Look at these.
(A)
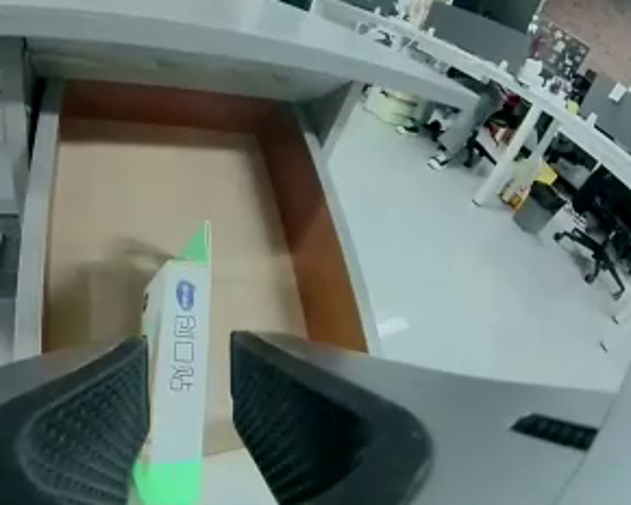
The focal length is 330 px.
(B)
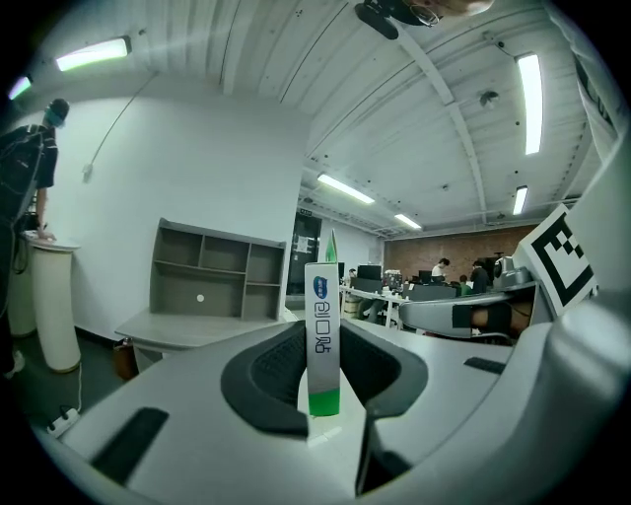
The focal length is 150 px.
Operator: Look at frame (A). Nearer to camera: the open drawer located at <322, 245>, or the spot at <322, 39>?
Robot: the spot at <322, 39>
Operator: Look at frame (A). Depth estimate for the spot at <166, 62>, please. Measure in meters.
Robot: about 0.154 metres
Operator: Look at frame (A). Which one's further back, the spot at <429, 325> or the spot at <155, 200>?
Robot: the spot at <429, 325>
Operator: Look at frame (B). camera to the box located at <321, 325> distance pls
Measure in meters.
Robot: about 0.099 metres
